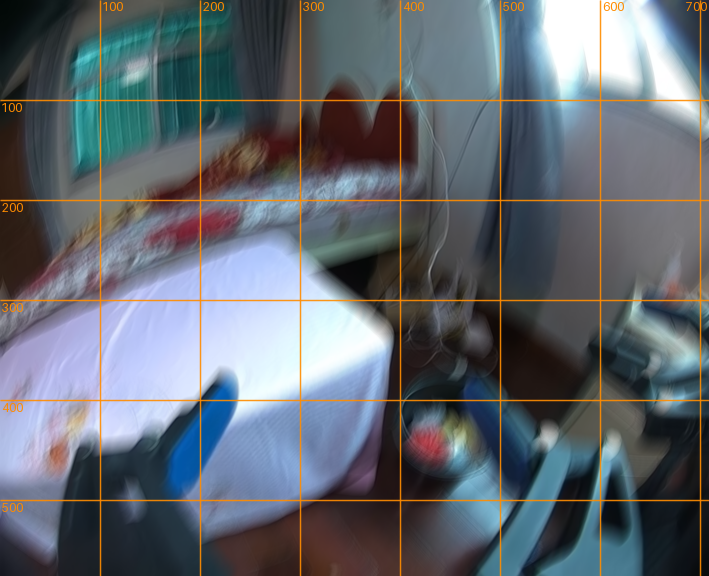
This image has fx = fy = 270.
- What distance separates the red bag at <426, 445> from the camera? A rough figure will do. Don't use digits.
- fifty centimetres
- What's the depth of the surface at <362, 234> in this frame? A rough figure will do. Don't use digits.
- one hundred four centimetres
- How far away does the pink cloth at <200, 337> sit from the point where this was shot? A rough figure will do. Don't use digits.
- forty centimetres
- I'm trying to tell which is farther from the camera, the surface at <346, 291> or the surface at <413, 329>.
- the surface at <346, 291>
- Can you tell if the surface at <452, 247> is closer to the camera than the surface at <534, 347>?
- no
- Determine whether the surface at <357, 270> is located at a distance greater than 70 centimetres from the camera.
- yes
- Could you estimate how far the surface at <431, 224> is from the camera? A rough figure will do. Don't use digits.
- one hundred nineteen centimetres
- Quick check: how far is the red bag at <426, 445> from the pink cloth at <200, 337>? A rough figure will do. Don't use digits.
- fifty centimetres
